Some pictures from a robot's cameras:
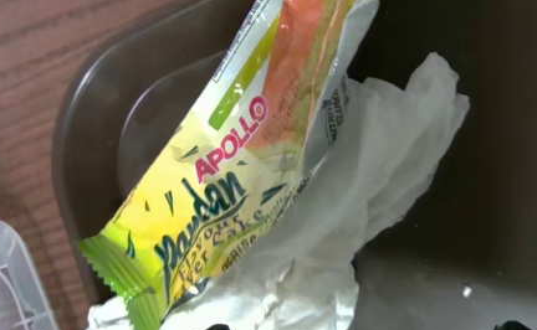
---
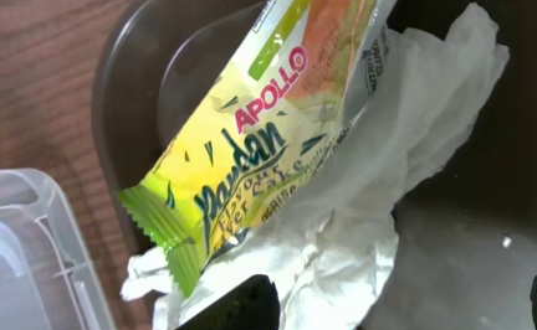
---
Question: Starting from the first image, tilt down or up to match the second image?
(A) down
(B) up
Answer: (A) down

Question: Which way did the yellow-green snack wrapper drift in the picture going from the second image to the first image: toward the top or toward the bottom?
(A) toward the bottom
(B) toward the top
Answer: (A) toward the bottom

